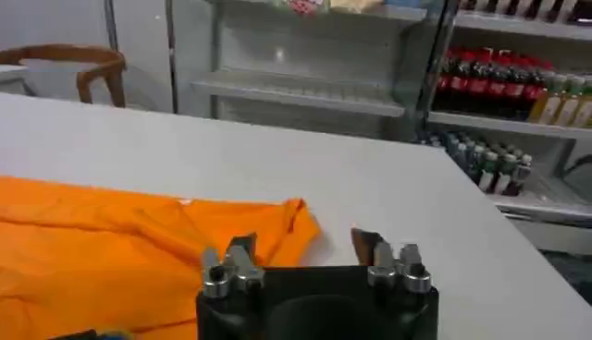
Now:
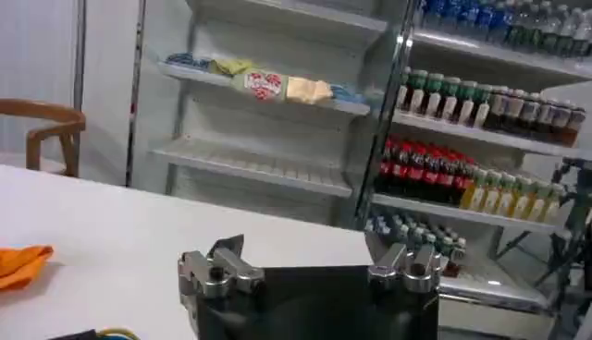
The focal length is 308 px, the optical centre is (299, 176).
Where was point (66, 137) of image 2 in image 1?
[110, 77]
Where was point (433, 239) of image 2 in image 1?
[493, 158]
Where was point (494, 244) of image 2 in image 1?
[562, 160]
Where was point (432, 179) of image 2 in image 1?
[498, 91]
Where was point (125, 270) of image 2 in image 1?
[201, 189]
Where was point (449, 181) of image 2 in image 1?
[518, 92]
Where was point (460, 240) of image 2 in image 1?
[525, 157]
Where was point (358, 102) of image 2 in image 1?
[413, 6]
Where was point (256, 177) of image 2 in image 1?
[302, 103]
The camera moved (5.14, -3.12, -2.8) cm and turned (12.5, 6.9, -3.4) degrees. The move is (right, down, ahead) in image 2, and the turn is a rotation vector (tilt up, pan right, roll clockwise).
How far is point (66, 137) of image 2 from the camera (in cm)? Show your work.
In image 1: (110, 77)
Lens distortion: small
Without the rotation = (110, 77) rotated by (-12.5, -6.9, 3.4) degrees = (71, 130)
Shift in y = 130 − 137 = -7 px, too small to triangulate
Depth by eye ≈ 148.1 cm
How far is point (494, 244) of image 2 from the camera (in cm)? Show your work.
In image 1: (562, 160)
Lens distortion: small
Without the rotation = (562, 160) rotated by (-12.5, -6.9, 3.4) degrees = (506, 240)
Shift in x = 506 − 494 = 12 px
Pixels from centre = 506 − 299 = 207 px
Depth = (focal length × move right − pixels from centre × move ahead) ÷ shift = (308 × 5.14 − 207 × (-2.8)) ÷ 12 = (1583.12 − (-579.6)) ÷ 12 = 2162.72 ÷ 12 = 180.2 cm
